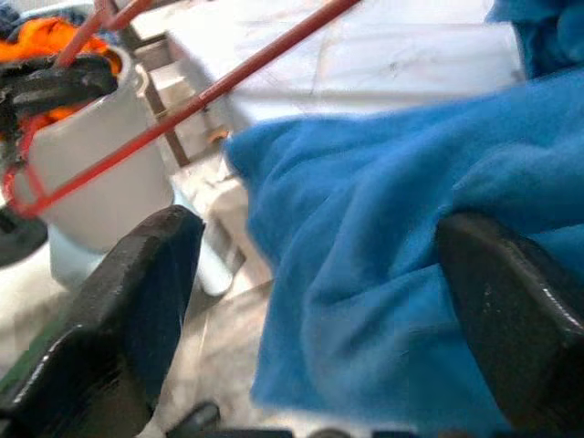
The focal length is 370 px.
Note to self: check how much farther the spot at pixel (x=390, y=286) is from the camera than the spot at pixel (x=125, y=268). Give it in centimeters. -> 3.3 centimeters.
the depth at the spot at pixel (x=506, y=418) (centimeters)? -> 7.2 centimeters.
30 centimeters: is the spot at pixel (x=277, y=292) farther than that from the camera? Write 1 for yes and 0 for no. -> 0
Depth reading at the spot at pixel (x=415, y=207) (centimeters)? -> 10.2 centimeters.
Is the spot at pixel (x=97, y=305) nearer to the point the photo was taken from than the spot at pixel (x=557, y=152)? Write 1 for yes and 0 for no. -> 1
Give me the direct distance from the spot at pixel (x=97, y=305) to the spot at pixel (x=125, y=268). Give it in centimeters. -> 0.8 centimeters.
